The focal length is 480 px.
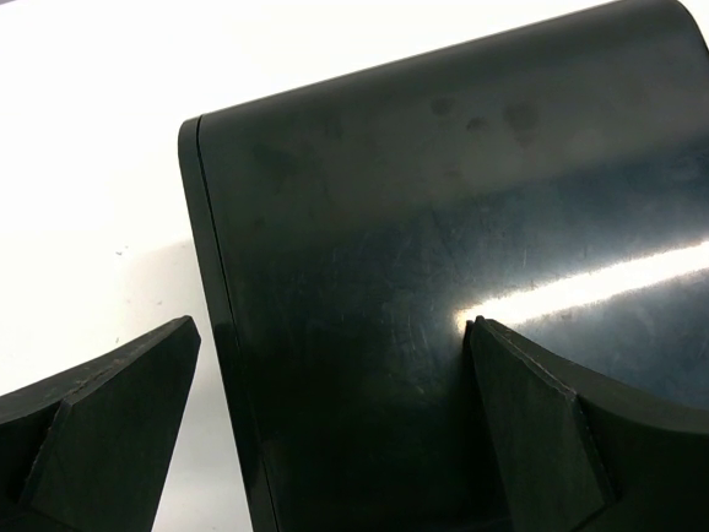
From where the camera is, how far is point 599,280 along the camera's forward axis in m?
0.152

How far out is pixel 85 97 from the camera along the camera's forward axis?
0.392 meters

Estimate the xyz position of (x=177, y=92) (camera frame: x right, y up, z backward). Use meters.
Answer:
(-0.142, 0.139, -0.385)

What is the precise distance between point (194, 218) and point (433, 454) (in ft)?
0.376

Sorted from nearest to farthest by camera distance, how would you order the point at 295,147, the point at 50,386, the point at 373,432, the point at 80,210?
the point at 50,386, the point at 373,432, the point at 295,147, the point at 80,210

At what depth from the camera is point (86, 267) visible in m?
0.363

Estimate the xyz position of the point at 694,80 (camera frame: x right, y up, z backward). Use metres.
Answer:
(0.115, 0.063, -0.161)

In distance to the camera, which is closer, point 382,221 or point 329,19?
point 382,221

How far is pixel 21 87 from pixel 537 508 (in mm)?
481

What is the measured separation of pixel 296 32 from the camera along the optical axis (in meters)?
0.385

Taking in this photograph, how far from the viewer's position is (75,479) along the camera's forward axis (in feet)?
0.280

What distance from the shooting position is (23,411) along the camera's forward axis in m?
0.078

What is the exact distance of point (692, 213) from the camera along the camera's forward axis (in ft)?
0.502

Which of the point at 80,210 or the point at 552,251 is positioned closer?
the point at 552,251

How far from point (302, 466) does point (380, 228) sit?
0.081m

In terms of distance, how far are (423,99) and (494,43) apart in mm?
35

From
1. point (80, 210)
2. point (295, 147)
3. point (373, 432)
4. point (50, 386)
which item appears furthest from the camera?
point (80, 210)

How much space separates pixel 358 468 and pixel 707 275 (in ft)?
0.410

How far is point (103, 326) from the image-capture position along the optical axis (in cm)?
35.3

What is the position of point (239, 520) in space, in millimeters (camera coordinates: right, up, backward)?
(-77, -171, -319)

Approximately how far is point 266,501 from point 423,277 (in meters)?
0.088

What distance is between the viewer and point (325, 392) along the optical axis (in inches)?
6.08

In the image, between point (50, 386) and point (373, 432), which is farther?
point (373, 432)
